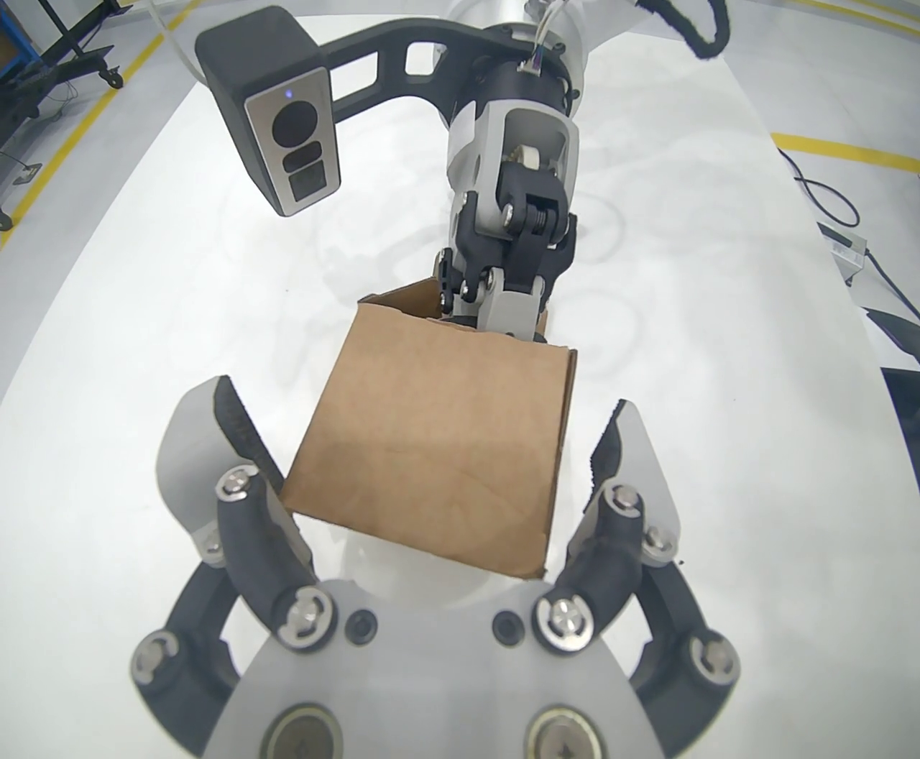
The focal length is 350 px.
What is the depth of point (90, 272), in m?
0.244
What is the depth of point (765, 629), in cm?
15.2
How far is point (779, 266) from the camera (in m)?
0.240
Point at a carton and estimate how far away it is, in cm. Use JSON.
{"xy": [433, 443], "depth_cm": 10.9}
